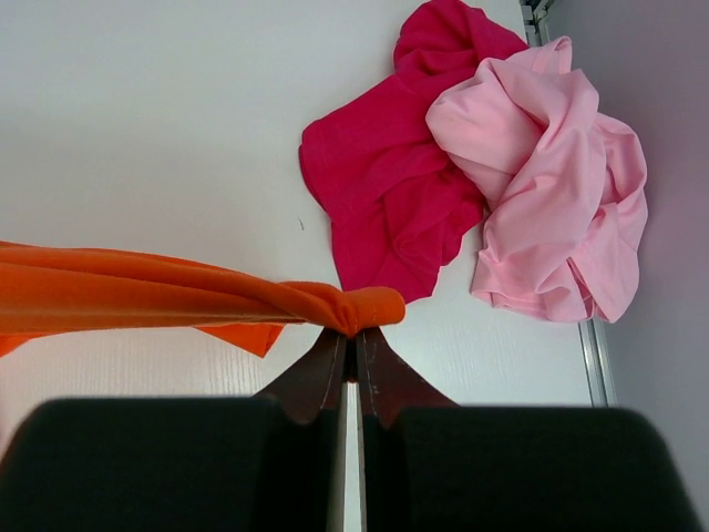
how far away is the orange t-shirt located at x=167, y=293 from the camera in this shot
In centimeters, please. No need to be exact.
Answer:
12 centimeters
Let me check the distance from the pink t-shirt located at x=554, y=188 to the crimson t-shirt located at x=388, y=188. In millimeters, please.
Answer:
151 millimeters
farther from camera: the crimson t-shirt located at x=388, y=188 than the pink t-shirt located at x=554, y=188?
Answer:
yes
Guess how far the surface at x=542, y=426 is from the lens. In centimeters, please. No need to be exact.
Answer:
3 centimeters
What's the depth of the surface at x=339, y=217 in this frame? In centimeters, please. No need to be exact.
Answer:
43 centimeters
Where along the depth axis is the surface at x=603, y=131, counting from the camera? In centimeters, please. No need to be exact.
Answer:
42 centimeters
